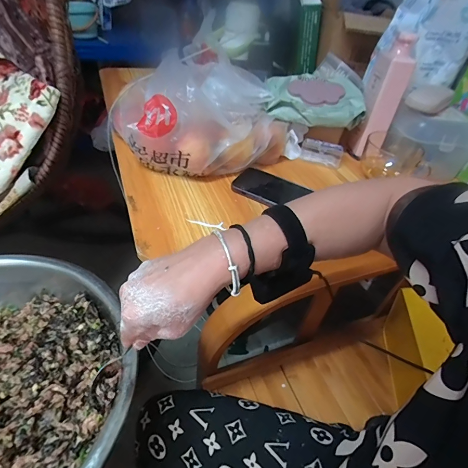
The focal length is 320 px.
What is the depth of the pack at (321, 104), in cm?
69.2
